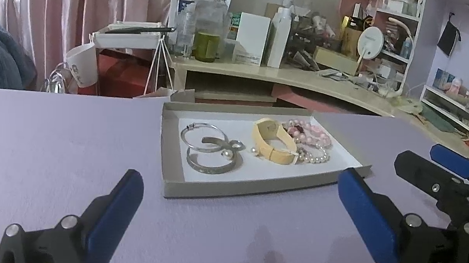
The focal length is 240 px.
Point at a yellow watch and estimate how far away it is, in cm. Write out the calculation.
Pixel: (267, 128)
Edge pixels: (252, 131), (297, 151)
Size in pixels = sqrt((297 - 252)**2 + (151 - 131)**2) = 49 px
Physical size ~ 7.3 cm
Depth = focal length * physical size / size in pixels = 240 * 7.3 / 49 = 35.8 cm
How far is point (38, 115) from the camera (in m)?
0.294
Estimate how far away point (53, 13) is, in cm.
72.8
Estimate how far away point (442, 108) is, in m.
0.719
